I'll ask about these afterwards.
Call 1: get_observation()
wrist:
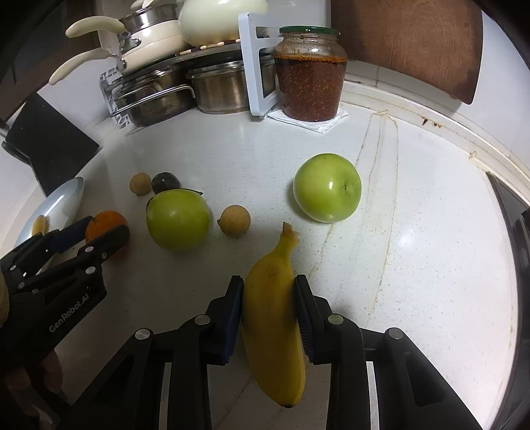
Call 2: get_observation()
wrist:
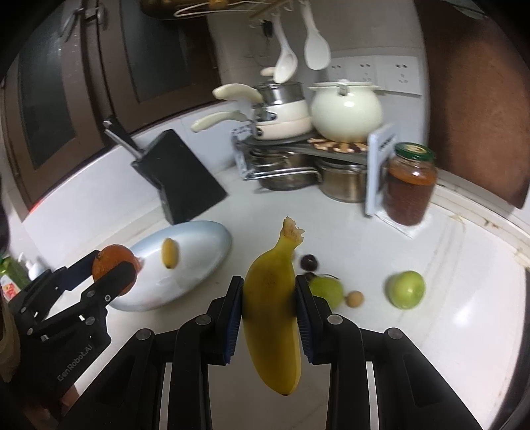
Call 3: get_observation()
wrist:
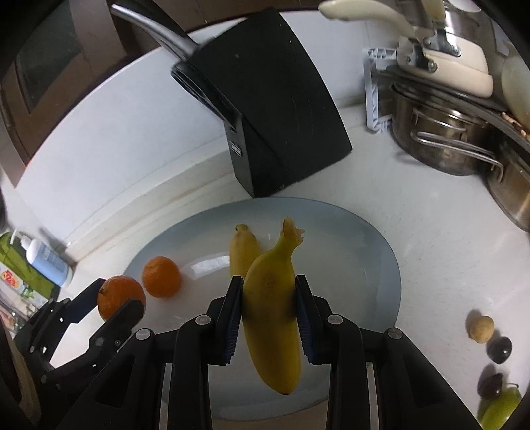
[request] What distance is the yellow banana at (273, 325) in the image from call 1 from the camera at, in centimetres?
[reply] 9.1
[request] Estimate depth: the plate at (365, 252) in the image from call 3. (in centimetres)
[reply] 16.8
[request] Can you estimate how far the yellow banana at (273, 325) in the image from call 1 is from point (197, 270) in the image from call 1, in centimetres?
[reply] 7.7
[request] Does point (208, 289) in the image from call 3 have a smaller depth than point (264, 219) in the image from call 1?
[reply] no
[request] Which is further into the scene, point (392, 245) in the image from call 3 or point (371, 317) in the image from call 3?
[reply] point (392, 245) in the image from call 3
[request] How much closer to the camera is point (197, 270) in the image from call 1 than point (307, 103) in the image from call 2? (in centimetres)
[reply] 31.3
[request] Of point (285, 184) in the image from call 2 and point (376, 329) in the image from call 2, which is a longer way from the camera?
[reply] point (285, 184) in the image from call 2
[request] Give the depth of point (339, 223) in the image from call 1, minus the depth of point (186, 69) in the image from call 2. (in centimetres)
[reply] -29.6
